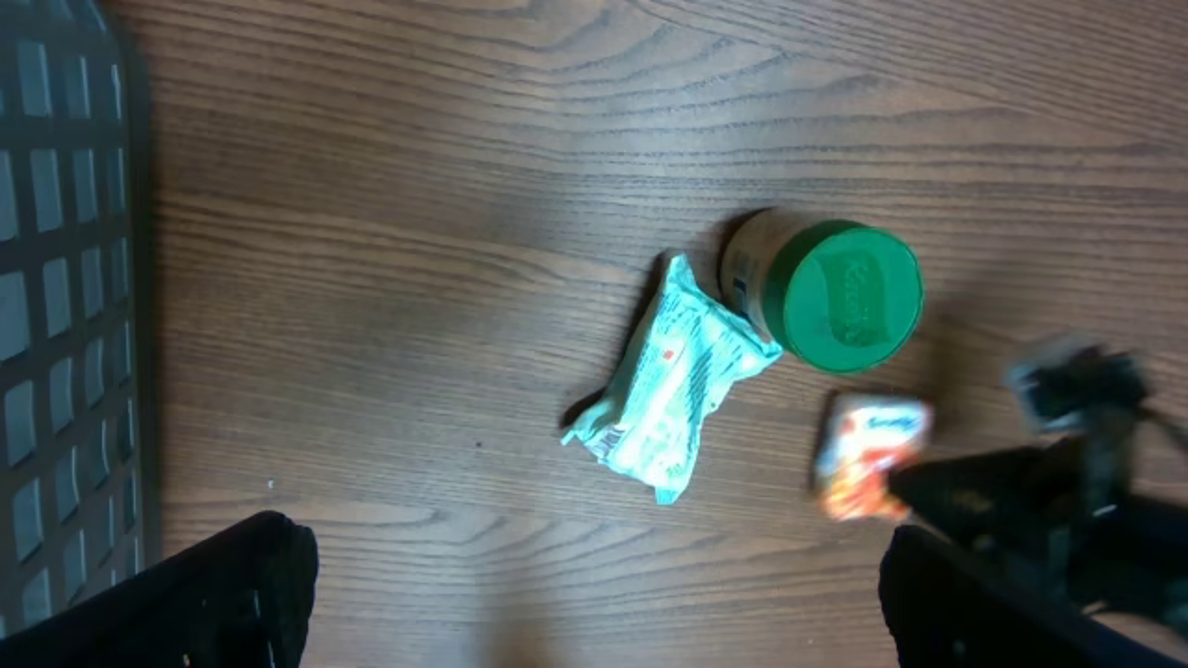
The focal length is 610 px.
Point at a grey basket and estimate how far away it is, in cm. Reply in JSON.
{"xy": [80, 527], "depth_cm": 23.3}
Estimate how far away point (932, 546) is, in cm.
8.5
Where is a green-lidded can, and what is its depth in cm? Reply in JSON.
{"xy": [823, 281], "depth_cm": 25.4}
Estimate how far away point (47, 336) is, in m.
0.201
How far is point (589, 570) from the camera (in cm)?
38.3
